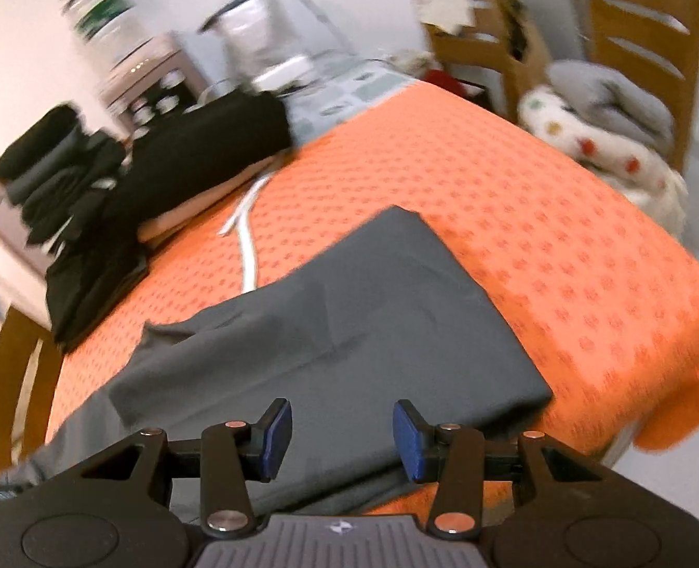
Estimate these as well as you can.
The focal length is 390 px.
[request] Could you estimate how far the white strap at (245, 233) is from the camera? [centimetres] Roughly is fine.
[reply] Approximately 50 cm.
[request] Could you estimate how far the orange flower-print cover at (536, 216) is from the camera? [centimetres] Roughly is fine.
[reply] Approximately 31 cm.
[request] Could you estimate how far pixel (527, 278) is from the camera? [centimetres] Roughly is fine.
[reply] Approximately 28 cm.
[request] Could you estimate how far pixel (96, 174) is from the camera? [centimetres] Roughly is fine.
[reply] Approximately 60 cm.
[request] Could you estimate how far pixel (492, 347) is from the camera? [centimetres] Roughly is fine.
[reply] Approximately 23 cm.
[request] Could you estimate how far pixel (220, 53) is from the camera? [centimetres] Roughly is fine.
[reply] Approximately 108 cm.
